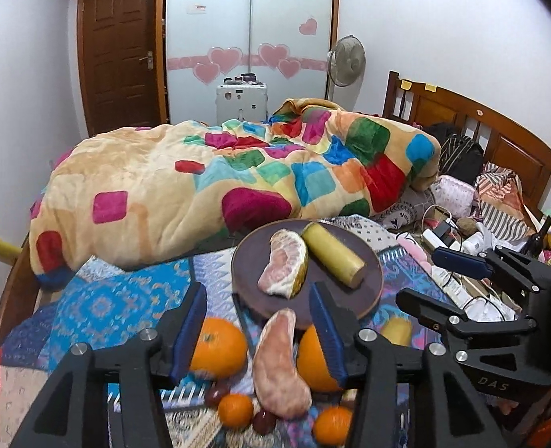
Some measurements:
Q: What's the camera's distance to the spot at pixel (125, 76)?
A: The camera is 178.6 cm from the spot at pixel (125, 76).
Q: How far do you reckon the spot at pixel (125, 253) is from the spot at pixel (278, 37)?
A: About 205.5 cm.
Q: the depth at the spot at pixel (125, 253)?
A: Depth: 43.7 cm.
Q: Answer this for the image: the spot at pixel (68, 123) closer to the camera than the spot at pixel (237, 217)?
A: No
Q: How much distance lies between the spot at pixel (237, 217) and the spot at pixel (106, 371), point to point?
A: They're about 43.7 cm apart.
Q: Distance of the spot at pixel (278, 37) from the lens?
A: Somewhere near 163.3 cm.
